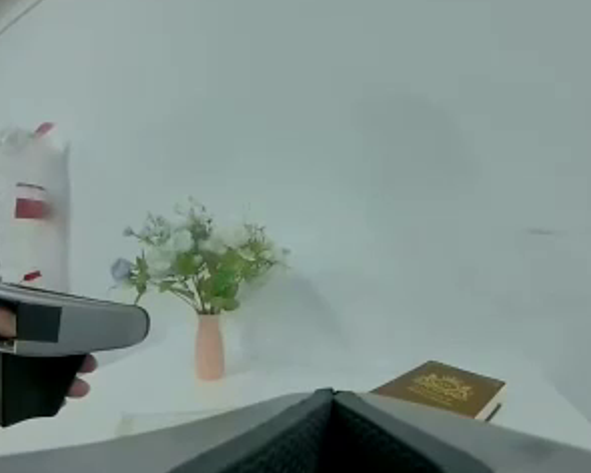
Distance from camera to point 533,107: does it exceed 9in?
yes
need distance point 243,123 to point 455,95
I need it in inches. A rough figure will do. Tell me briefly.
From point 243,123 to point 455,95 it is 19in.
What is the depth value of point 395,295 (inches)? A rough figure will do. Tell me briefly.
The distance from the camera to point 395,295 is 23in.
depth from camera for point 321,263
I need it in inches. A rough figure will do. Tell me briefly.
The camera is separated from point 321,263 by 25in.
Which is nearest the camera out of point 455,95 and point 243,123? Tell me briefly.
Between point 455,95 and point 243,123, the one that comes first in depth is point 455,95.
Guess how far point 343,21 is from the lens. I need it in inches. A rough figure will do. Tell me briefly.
In this image, the depth of point 343,21 is roughly 25in.
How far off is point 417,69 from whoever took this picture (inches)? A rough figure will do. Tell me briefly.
Seen from the camera, point 417,69 lies at a depth of 23in.
